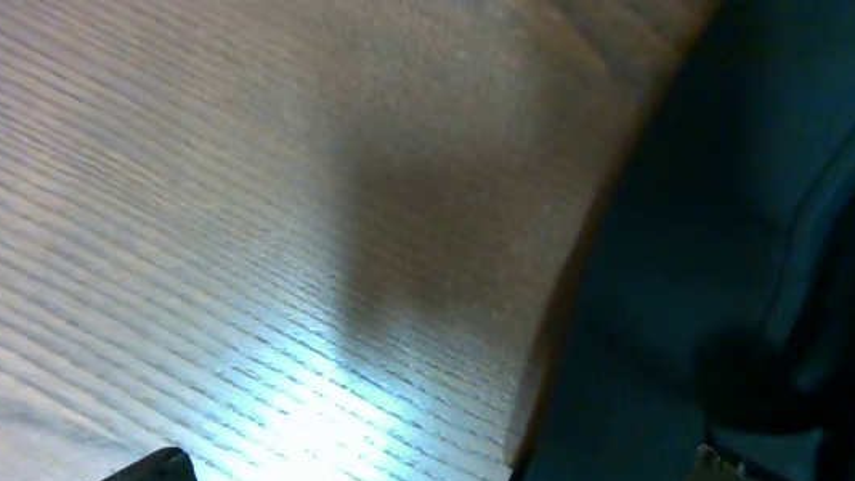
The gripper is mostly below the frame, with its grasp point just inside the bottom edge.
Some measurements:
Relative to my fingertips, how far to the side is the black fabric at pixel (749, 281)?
99 mm to the right.
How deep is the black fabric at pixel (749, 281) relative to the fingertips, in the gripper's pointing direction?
80 mm from the fingertips.
